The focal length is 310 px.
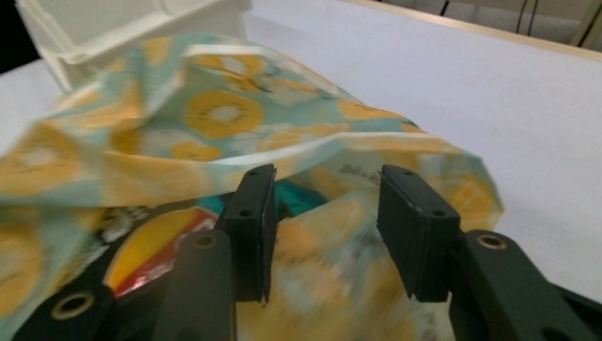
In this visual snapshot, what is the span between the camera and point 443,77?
301 millimetres

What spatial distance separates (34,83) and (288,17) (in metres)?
0.366

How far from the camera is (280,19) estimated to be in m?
0.442

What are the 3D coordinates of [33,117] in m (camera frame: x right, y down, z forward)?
(-0.321, -0.063, 0.368)

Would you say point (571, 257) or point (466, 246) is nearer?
point (466, 246)

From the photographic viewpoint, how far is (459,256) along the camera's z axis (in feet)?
0.231

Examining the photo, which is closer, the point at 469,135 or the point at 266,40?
the point at 469,135

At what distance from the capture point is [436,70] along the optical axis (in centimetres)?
30.9

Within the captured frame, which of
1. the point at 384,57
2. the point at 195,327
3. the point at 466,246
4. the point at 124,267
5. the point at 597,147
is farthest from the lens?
the point at 384,57

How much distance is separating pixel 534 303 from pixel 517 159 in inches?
8.45

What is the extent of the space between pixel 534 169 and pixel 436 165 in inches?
5.33

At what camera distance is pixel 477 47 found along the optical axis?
325mm

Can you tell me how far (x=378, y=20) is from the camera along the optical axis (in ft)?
1.292

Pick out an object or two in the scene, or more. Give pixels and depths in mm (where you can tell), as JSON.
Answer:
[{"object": "cloth", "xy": [213, 121], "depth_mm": 181}, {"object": "packet", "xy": [152, 249]}]

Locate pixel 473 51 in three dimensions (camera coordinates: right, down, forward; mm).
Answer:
(181, -124, 321)

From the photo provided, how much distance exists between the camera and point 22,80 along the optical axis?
1.433 feet

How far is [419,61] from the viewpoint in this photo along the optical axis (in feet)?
1.060
